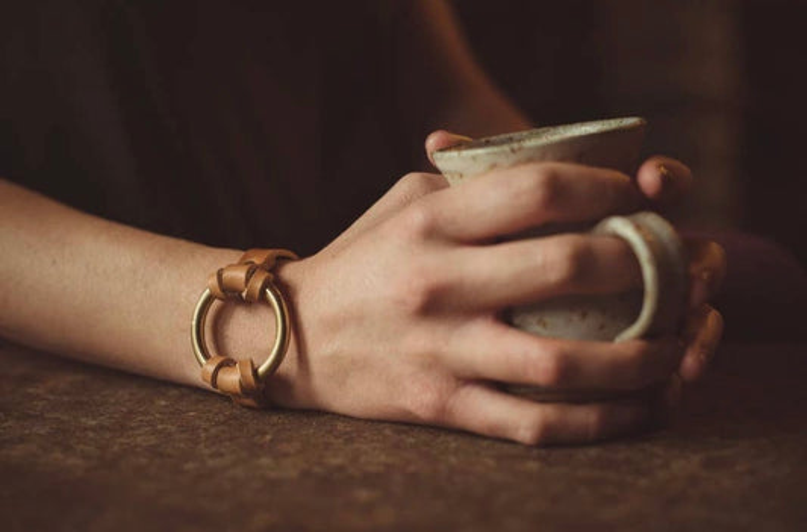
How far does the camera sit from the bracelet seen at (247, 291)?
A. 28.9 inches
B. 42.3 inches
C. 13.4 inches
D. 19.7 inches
D
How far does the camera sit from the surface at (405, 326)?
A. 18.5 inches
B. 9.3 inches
A
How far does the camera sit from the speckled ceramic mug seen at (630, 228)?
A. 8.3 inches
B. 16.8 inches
B
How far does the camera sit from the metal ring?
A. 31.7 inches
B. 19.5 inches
B
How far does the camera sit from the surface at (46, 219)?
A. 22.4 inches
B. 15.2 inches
A
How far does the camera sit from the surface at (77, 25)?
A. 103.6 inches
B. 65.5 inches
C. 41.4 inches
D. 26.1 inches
D
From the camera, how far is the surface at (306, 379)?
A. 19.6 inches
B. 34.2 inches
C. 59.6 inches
A
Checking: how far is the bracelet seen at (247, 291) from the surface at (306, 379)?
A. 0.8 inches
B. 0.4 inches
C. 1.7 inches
C
